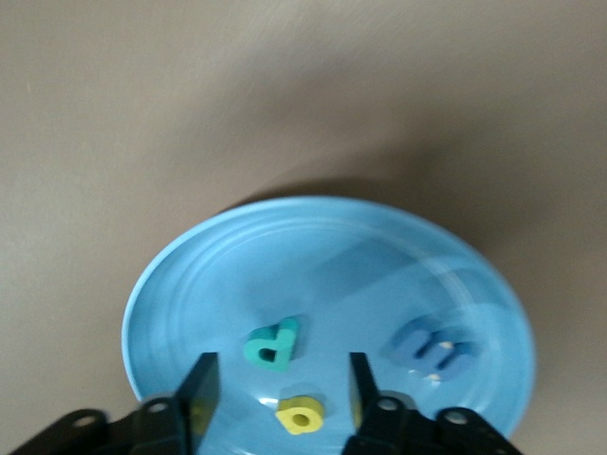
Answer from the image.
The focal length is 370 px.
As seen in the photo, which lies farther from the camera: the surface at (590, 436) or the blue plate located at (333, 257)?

surface at (590, 436)

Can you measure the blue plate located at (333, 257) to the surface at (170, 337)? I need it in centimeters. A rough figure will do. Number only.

10

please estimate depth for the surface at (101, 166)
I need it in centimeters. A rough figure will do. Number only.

17

